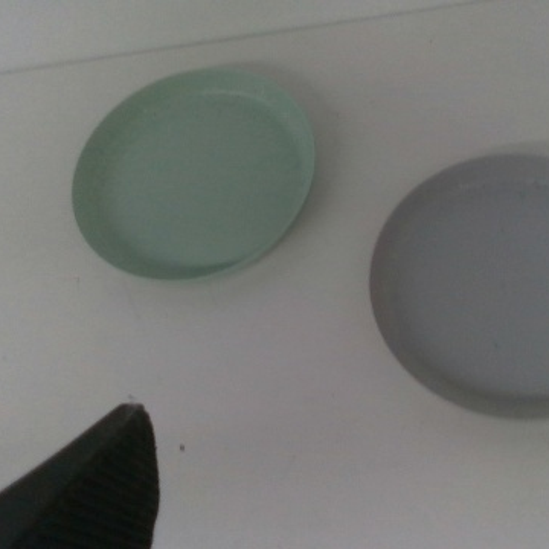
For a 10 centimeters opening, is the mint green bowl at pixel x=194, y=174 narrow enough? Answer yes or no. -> No.
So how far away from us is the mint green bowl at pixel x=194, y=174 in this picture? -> 55 centimeters.
